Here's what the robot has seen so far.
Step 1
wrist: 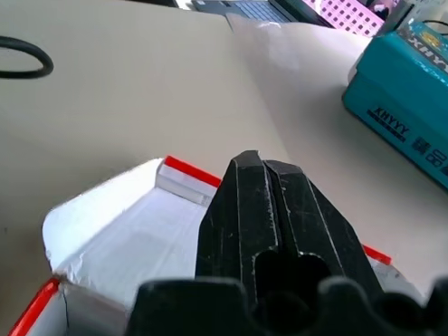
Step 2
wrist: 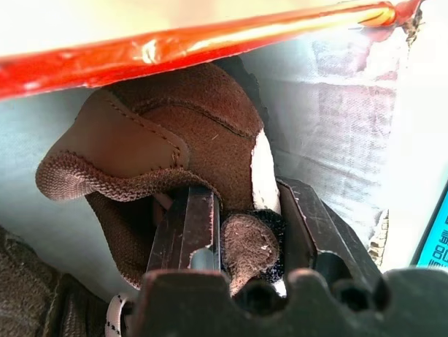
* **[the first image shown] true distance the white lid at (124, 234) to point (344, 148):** 26.6 centimetres.
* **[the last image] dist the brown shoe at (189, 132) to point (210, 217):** 2.7 centimetres.
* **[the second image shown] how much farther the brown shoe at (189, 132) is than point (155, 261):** 2.0 centimetres.
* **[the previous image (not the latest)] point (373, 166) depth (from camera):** 37.0 centimetres.
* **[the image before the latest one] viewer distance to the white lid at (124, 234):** 18.3 centimetres.
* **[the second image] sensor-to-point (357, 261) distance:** 6.3 centimetres.
